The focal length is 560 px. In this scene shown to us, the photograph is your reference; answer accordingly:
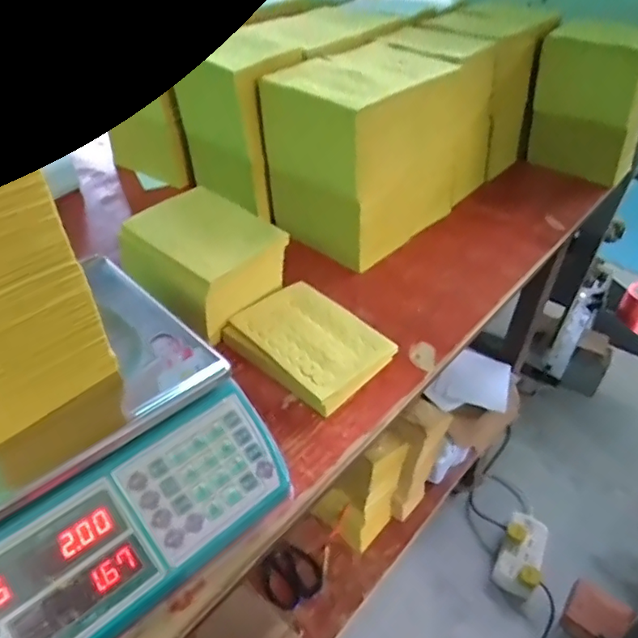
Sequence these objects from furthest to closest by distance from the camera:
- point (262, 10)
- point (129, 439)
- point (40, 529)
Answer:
point (262, 10), point (129, 439), point (40, 529)

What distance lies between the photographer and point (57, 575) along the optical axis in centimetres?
38.4

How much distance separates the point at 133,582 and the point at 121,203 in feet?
2.13

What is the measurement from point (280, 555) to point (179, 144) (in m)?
0.72

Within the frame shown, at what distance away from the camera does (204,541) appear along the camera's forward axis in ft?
1.42

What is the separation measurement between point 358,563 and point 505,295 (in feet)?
1.80

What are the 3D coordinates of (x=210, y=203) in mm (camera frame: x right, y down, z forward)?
(-130, -138, 667)

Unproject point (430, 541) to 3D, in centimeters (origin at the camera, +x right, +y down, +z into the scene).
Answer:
(25.6, 51.1, 127.9)

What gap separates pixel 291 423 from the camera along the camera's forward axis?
56.5cm

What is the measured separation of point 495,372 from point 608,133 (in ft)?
1.51

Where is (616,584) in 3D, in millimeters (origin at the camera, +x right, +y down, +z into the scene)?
(723, 644, 1350)

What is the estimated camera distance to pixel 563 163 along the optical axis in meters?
1.19

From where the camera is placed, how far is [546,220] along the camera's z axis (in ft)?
2.77

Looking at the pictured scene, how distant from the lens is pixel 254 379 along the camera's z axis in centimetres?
61.2

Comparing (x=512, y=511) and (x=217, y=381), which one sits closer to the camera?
(x=217, y=381)

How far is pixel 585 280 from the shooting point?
1480 mm

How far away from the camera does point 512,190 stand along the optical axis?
95.1 centimetres

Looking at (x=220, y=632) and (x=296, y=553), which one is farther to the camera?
(x=296, y=553)

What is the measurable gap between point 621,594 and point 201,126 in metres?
1.41

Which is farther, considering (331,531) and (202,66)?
(331,531)

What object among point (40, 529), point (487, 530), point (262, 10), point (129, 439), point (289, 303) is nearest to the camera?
point (40, 529)

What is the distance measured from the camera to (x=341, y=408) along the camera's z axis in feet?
1.90

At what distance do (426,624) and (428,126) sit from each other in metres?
1.03
